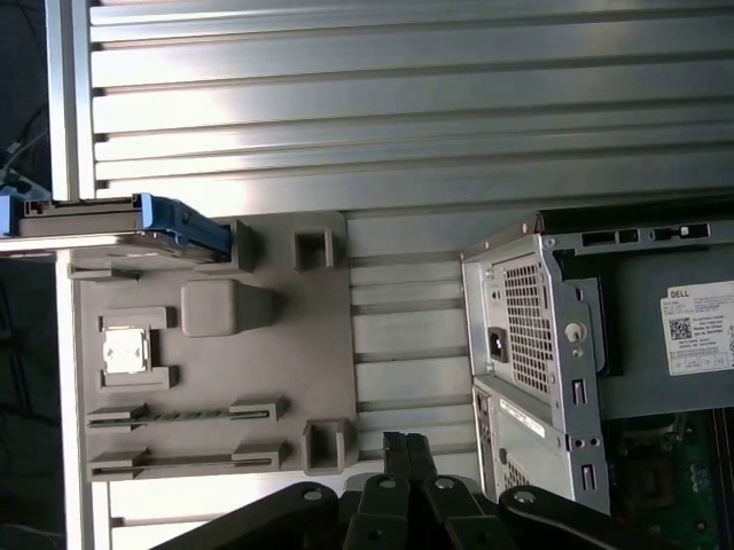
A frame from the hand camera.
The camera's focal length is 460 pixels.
Query: Checking: how far is the point at <266, 313> from my camera right now?
A) 17.4 cm B) 34.2 cm C) 8.8 cm D) 67.5 cm
Result: B
Query: Checking: how far is the lone disk at <104, 217> from my camera right now?
A) 22.2 cm B) 3.6 cm C) 6.6 cm D) 12.1 cm
Result: A
Query: Checking: how far is the grey tray at <212, 379> from my camera right now?
A) 66.7 cm B) 36.3 cm
Result: B
Query: Checking: how far is the point at <678, 337> from my camera right now?
A) 14.5 cm B) 9.7 cm C) 21.7 cm
Result: C
Query: Checking: how far is the point at <501, 414> from my camera right now?
A) 19.9 cm B) 13.3 cm C) 29.7 cm D) 44.4 cm
Result: C
